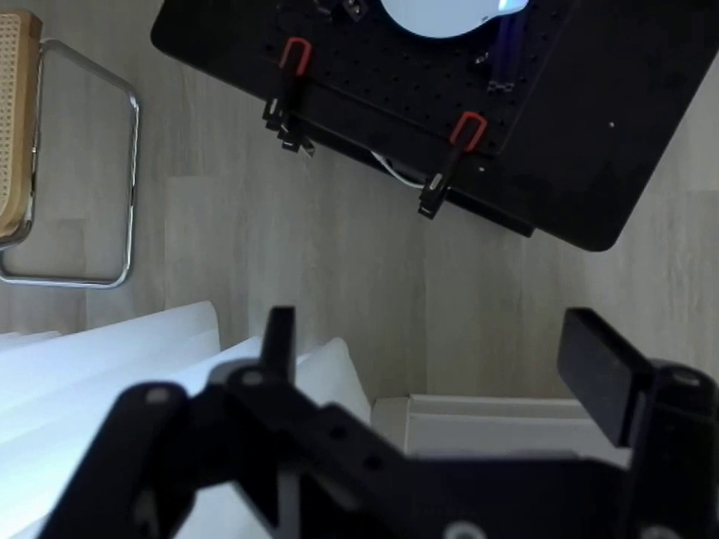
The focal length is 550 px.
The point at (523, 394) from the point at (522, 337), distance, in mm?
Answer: Approx. 141 millimetres
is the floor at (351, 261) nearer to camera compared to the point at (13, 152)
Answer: No
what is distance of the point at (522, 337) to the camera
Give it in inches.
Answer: Approx. 55.1 inches
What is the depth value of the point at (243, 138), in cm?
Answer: Approx. 146.2 centimetres
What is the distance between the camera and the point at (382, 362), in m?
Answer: Approx. 1.427 metres
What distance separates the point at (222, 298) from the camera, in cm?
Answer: Approx. 146.4 centimetres
